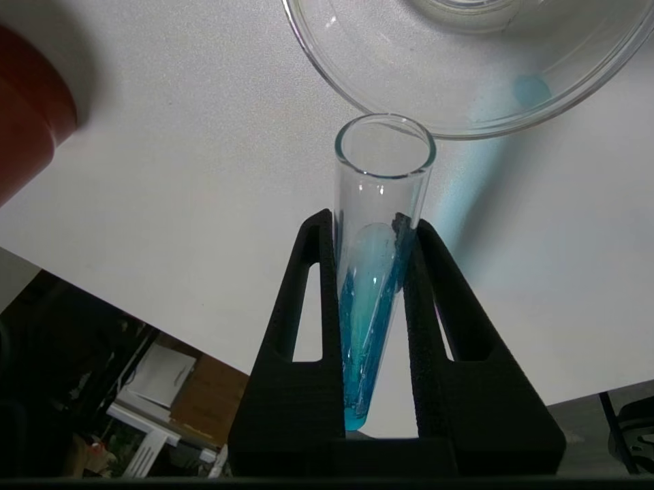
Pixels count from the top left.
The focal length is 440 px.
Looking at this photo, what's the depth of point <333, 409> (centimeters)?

7.4 centimetres

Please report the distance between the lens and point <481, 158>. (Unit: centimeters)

18.0 centimetres

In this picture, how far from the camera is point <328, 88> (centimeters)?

18.1 centimetres

